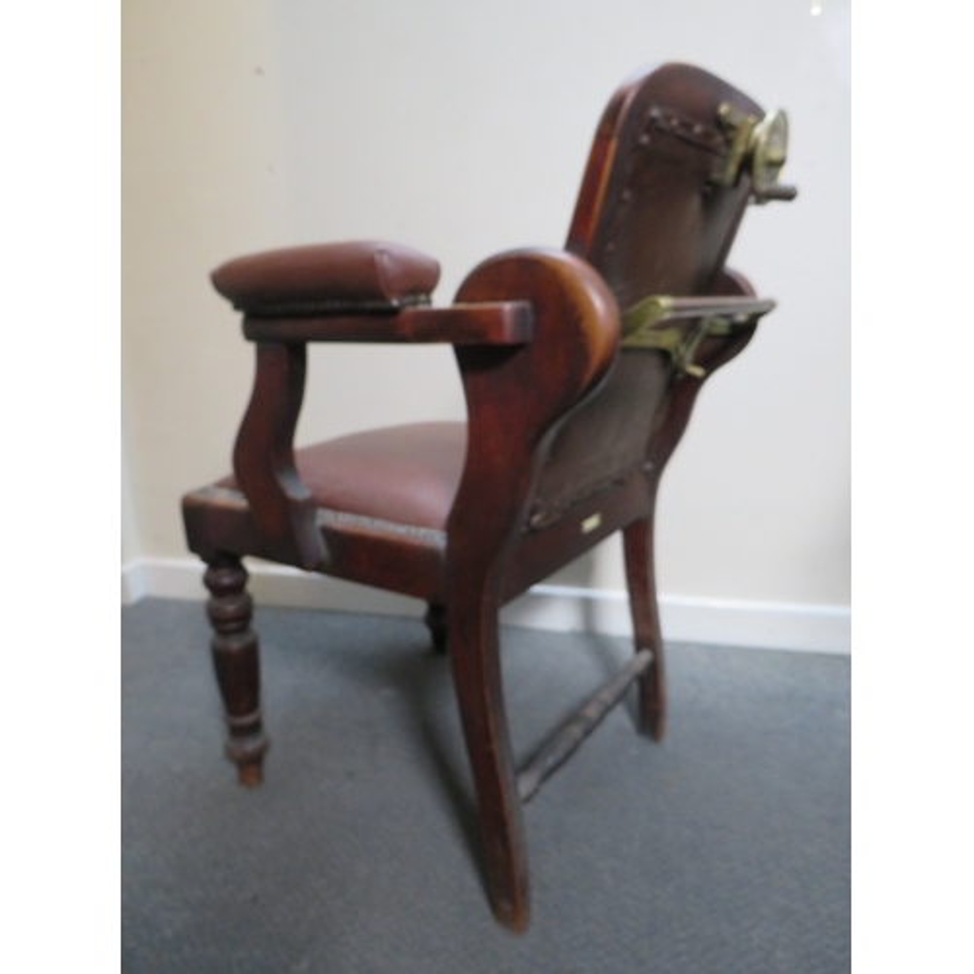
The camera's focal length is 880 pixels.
the reclining back rest observed depth (inches) = 40.8
distance from camera to the curved rear leg located at (x=489, y=750) (inches) = 46.0
the curved rear leg located at (x=489, y=750)_width (inches) = 2.1
range the leather seat cushion located at (x=388, y=472) to the curved rear leg located at (x=489, y=750) (inches) = 16.4
the leather seat cushion located at (x=388, y=472) distance from lens (inches) = 50.7
